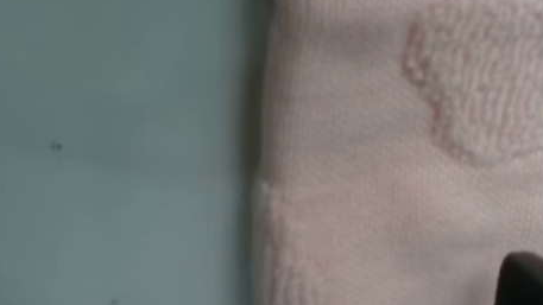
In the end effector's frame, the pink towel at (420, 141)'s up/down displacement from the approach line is 2 centimetres up.
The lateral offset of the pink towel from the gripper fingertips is 3 centimetres right.
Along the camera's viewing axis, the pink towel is 12 centimetres out.
